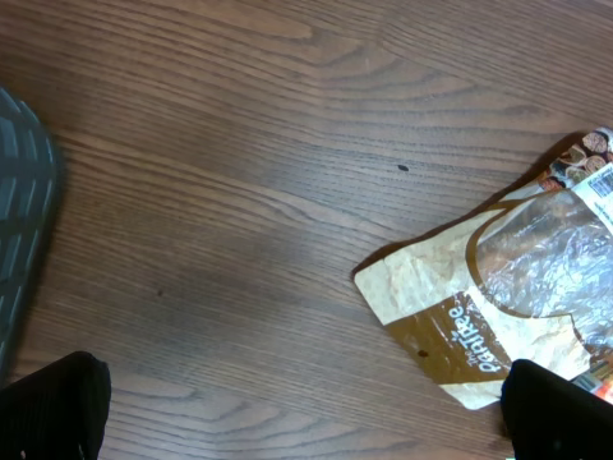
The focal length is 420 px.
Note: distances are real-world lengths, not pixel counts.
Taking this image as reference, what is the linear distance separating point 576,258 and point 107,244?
33.2 cm

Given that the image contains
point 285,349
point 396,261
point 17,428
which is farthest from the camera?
point 285,349

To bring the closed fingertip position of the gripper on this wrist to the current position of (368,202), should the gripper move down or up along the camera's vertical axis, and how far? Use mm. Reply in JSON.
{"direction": "up", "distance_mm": 55}

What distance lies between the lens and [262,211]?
31.2 cm

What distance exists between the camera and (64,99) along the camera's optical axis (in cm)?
29.1

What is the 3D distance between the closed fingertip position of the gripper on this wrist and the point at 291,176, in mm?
229

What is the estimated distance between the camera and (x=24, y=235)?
0.826 ft

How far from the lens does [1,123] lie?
0.201m

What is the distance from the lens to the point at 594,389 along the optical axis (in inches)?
11.18

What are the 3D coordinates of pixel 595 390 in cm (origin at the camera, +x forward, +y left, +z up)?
(28.4, -20.0, -11.1)

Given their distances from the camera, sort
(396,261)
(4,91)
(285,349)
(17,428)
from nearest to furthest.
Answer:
(17,428)
(4,91)
(396,261)
(285,349)

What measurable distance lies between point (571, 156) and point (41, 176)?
362mm

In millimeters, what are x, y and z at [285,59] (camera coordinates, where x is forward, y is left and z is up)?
(305, 16, 126)

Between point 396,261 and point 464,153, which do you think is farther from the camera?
point 464,153

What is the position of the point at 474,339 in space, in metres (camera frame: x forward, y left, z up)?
(0.286, -0.116, -0.076)

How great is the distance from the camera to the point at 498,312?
11.11 inches

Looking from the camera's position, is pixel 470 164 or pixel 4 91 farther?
pixel 470 164

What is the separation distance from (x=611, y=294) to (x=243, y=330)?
0.261m

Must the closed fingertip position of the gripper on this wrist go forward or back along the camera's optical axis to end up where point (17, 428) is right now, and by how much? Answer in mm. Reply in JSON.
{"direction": "back", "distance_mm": 27}

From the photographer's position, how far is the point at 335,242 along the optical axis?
31.9 cm

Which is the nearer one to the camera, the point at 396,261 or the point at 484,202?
the point at 396,261

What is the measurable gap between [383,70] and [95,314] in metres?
0.283

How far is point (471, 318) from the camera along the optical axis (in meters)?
0.284

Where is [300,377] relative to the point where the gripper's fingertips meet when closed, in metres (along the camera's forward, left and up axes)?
(0.229, 0.003, -0.081)

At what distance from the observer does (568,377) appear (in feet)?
0.913

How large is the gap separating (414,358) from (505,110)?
0.207 m

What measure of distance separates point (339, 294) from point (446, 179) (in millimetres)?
123
